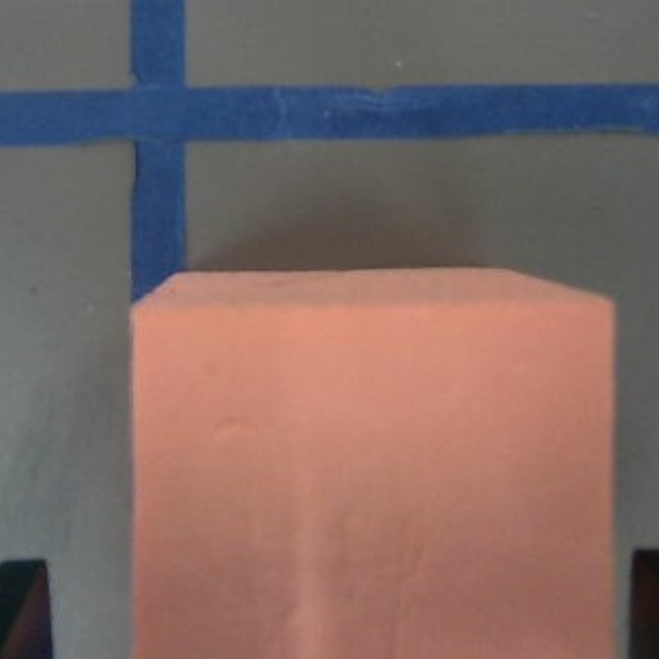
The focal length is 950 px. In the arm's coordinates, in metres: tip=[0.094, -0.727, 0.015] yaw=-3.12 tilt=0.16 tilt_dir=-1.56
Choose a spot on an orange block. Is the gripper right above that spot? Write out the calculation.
Orange block: at (374, 528)
Where the gripper would land: (334, 576)
Gap right in the picture ≈ 0.002 m
Gap up in the picture ≈ 0.020 m
Picture right, in the arm's axes = (cos(yaw), sin(yaw)) = (cos(-3.12), sin(-3.12)) = (-1.000, -0.022)
Picture up, in the arm's axes = (-sin(yaw), cos(yaw)) = (0.022, -1.000)
Move = gap right * picture right + gap up * picture up = 0.002 * (-1.000, -0.022) + 0.020 * (0.022, -1.000) = (-0.002, -0.020) m
New position = tip + move = (0.094, -0.727) + (-0.002, -0.020) = (0.092, -0.747) m
Distance to move = sqrt((-0.002)^2 + (-0.020)^2) = 0.02010 m
Lined up (within 0.02 m)? 0.02010 >= 0.02, so no
